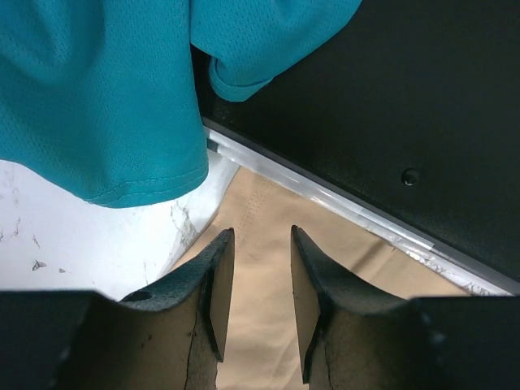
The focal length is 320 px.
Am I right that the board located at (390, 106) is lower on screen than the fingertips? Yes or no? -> No
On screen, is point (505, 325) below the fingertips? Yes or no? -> Yes
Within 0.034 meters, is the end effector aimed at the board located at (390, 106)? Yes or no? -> No
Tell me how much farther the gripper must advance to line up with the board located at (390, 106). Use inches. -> 1.4 inches
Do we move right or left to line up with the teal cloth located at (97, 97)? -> Left
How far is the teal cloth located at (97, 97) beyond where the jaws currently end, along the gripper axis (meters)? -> 0.018 meters
